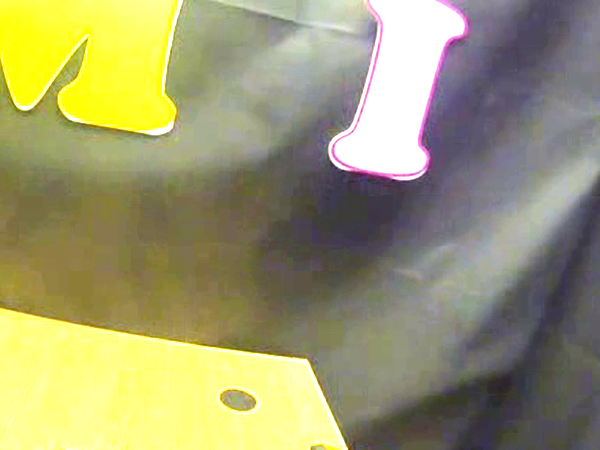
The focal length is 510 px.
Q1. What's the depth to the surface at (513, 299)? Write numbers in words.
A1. thirty-three inches

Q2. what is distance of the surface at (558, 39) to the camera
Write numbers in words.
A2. twenty-eight inches

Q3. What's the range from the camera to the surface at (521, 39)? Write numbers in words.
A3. twenty-eight inches

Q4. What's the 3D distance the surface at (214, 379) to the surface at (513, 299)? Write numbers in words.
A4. twenty-one inches

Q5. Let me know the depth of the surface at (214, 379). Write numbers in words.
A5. twenty-eight inches

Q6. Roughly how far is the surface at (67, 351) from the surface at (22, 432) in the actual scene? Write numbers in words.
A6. eight inches

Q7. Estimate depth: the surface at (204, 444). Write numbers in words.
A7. twenty-two inches

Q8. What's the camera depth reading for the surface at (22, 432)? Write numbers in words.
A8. eighteen inches

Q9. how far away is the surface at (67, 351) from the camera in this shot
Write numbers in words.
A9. twenty-five inches

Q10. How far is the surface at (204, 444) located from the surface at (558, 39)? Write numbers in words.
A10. thirty-five inches

